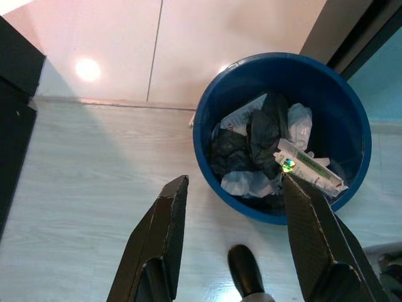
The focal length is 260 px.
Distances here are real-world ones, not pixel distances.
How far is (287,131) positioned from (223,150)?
0.433 ft

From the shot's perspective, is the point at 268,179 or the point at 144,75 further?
the point at 144,75

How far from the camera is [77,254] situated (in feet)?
2.138

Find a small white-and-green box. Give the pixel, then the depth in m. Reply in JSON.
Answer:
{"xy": [308, 170], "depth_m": 0.452}

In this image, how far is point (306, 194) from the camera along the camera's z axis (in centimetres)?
8.8

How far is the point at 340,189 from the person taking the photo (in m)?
0.415

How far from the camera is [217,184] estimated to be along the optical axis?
43.2 centimetres

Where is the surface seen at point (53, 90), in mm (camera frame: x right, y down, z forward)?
(-460, -186, 790)

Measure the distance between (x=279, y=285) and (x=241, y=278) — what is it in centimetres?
10.0

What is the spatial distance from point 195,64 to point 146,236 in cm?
77.2

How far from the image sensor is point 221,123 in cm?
56.1

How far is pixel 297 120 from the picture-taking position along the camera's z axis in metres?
0.528

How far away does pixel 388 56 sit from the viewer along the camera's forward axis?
0.420 meters

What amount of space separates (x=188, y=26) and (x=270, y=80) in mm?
430

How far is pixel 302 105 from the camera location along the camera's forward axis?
545 millimetres

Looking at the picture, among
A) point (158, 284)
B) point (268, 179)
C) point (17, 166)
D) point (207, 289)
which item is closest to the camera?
point (158, 284)

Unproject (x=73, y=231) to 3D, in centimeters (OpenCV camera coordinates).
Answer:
(-33.5, 20.7, 66.9)

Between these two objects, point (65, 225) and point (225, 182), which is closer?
point (225, 182)
